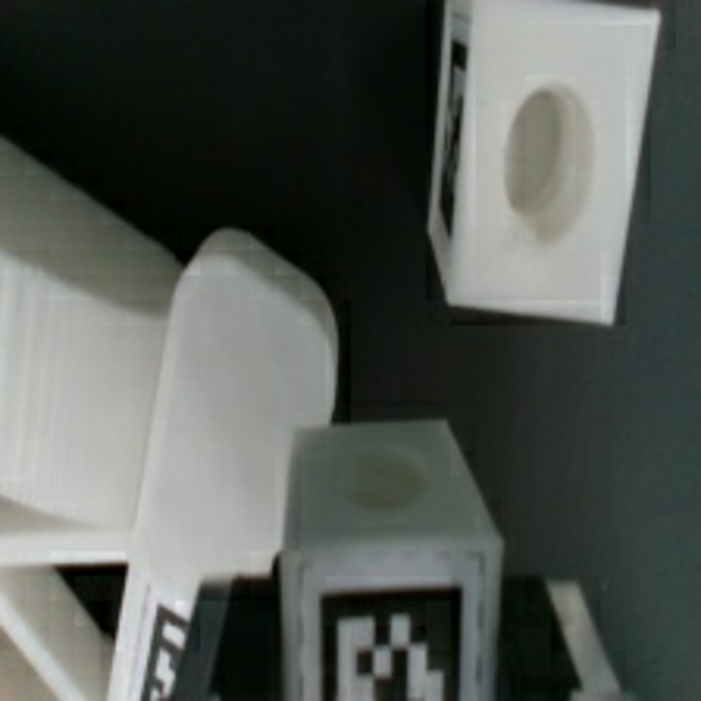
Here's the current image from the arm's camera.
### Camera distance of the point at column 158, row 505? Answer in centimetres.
Maybe 11.1 centimetres.

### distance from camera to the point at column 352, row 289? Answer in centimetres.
12.3 centimetres, roughly.

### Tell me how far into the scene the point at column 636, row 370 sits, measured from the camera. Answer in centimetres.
Roughly 12.6 centimetres from the viewpoint.

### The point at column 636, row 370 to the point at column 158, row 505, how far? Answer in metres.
That's roughly 0.118 metres.

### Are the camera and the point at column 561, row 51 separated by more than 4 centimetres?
yes

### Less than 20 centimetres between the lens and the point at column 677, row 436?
yes

